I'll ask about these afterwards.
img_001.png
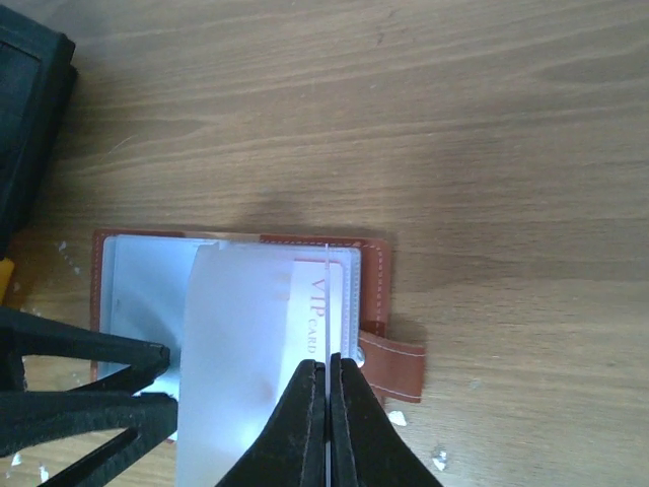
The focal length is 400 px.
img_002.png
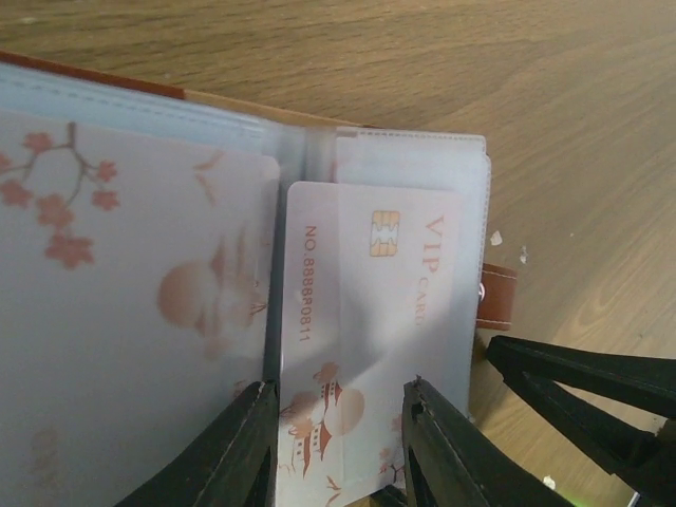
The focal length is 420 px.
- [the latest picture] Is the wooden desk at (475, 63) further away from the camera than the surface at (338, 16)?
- yep
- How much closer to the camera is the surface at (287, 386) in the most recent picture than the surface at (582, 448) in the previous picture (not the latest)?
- 45 millimeters
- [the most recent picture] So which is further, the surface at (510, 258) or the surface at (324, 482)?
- the surface at (510, 258)
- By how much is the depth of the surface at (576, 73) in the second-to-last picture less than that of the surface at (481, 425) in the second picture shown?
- 25 millimeters
